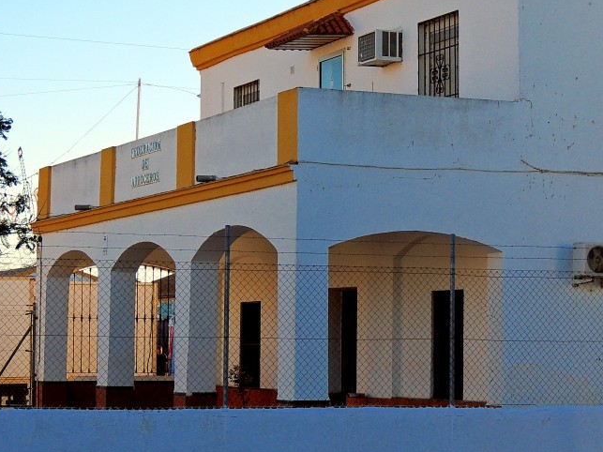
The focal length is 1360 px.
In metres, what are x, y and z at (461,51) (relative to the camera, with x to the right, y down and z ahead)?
(2.30, -2.51, 19.40)

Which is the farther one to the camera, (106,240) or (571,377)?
(106,240)

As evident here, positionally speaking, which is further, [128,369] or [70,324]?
[70,324]

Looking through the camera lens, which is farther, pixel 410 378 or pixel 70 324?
pixel 70 324

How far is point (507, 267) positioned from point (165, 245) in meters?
5.50

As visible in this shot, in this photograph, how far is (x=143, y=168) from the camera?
71.1 ft

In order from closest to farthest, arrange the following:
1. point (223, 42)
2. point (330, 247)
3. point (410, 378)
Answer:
point (330, 247) → point (410, 378) → point (223, 42)

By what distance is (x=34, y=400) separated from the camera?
2416 cm

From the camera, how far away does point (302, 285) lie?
55.5 feet

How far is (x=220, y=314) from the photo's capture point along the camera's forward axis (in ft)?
79.6

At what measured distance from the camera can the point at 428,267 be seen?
2055cm

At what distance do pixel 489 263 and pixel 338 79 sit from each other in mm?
5534

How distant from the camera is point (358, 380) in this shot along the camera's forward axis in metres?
22.1

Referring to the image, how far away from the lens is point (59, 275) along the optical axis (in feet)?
82.7

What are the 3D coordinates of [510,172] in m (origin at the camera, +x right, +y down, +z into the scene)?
(2.81, -0.72, 18.14)

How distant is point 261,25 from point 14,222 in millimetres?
5938

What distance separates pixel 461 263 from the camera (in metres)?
19.9

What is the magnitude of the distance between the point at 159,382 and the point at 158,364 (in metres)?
4.07

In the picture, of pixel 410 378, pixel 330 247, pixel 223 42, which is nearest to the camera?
pixel 330 247

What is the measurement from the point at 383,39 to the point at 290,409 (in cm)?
752

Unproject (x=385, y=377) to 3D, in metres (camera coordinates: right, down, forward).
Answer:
(1.33, 2.37, 21.38)

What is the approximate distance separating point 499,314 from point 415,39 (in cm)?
473

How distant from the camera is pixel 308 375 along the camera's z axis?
55.0 ft
